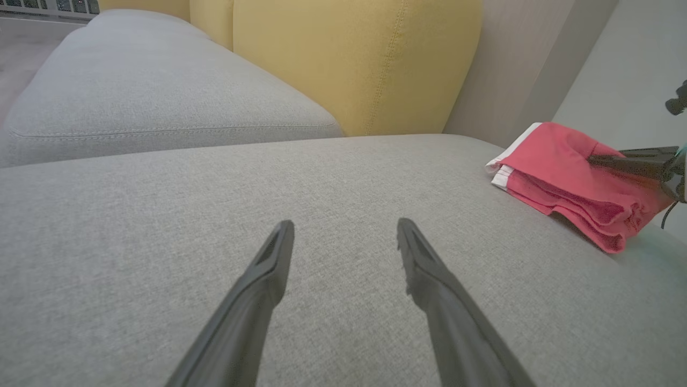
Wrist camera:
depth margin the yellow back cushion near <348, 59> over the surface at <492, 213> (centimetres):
34
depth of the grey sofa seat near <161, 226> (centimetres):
15
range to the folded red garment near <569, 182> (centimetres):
27
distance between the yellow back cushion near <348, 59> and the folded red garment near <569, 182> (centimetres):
50
